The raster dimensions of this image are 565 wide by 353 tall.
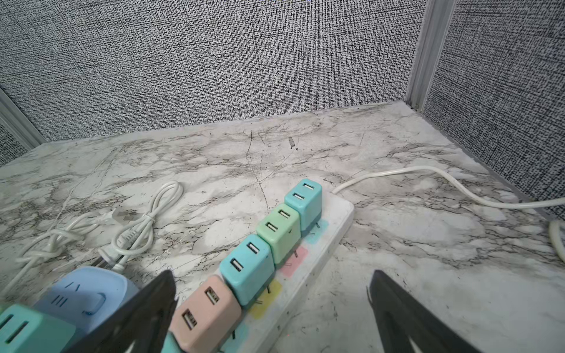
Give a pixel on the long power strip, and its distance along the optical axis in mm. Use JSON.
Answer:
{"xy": [330, 219], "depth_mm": 235}

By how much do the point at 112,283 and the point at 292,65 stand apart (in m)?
0.541

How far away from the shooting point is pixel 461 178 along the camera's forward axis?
297mm

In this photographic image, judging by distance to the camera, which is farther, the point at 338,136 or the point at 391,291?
the point at 338,136

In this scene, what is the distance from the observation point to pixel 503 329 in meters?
0.165

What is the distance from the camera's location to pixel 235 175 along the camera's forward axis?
382mm

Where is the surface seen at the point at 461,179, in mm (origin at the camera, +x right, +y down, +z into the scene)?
(278, 12, 295)

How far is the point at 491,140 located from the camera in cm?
36.7

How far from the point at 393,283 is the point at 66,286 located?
1.051 ft

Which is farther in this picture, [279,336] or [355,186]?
[355,186]

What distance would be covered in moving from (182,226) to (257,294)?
0.181m

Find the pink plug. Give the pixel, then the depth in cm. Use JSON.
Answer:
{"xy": [205, 312], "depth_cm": 13.7}

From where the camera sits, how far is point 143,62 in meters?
0.543

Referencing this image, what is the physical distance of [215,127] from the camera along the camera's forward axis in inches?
22.28

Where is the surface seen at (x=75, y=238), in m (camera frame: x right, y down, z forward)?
(-0.318, 0.099, 0.313)

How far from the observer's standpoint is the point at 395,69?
52.4cm

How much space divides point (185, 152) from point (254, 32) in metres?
0.327

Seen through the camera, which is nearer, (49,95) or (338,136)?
(338,136)

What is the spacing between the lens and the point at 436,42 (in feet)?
1.499
